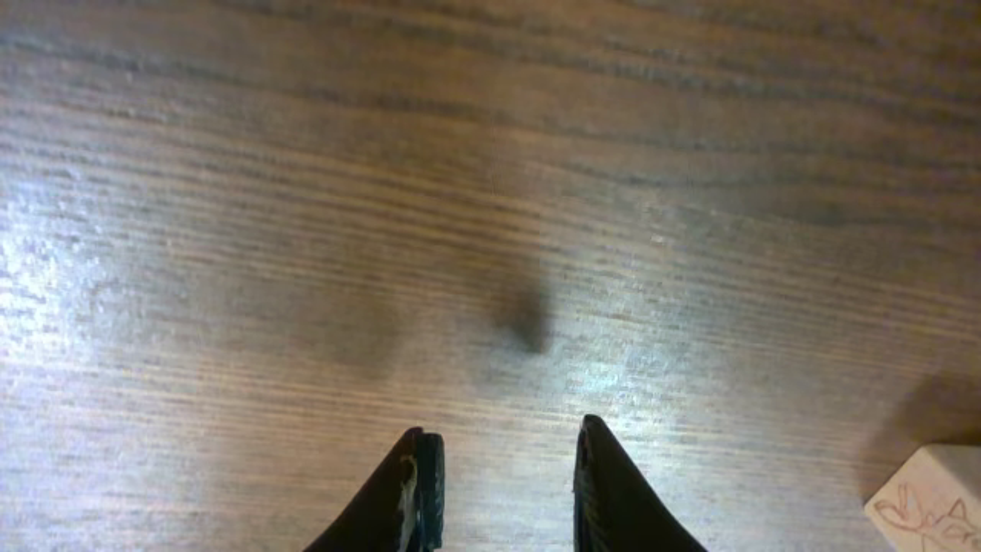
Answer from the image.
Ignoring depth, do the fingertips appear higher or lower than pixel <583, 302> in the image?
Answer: Lower.
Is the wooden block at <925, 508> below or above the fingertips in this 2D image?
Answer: Below.
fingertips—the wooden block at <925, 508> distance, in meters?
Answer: 0.129 meters.
